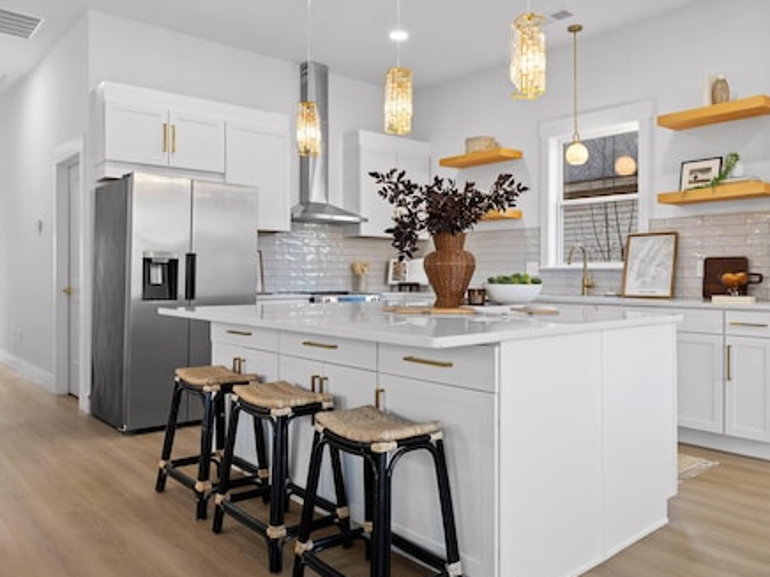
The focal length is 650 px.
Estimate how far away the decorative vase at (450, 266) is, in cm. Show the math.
Opposite edges: (450, 233), (450, 309)
Physical span ~ 33.4 cm
Apparent span = 309 - 233 = 76 px
Distance from the camera = focal length * physical span / apparent span = 650 * 33.4 / 76 = 285.7 cm
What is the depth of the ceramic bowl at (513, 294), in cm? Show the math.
Opposite edges: (484, 288), (542, 288)
Physical span ~ 26.6 cm
Apparent span = 542 - 484 = 58 px
Distance from the camera = focal length * physical span / apparent span = 650 * 26.6 / 58 = 298.1 cm
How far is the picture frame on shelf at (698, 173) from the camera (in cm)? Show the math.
Opposite edges: (679, 175), (722, 170)
Physical span ~ 31.2 cm
Apparent span = sqrt((722 - 679)**2 + (175 - 170)**2) = 43 px
Distance from the camera = focal length * physical span / apparent span = 650 * 31.2 / 43 = 471.6 cm
